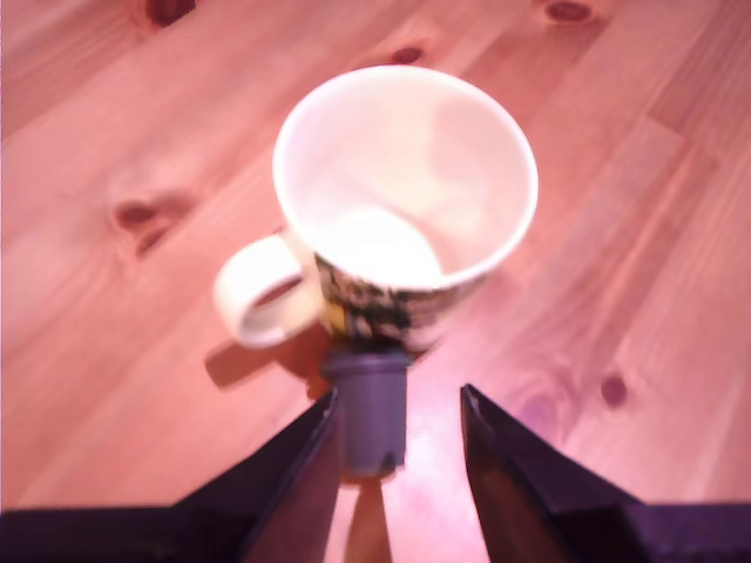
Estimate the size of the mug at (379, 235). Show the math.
Real size ≈ 10.2 cm
Edge pixels: (337, 335), (449, 75)
Apparent size = √((449 - 337)² + (335 - 75)²) = 283 px
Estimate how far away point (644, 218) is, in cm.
26.0
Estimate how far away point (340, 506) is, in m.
0.194
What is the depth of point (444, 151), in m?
0.201
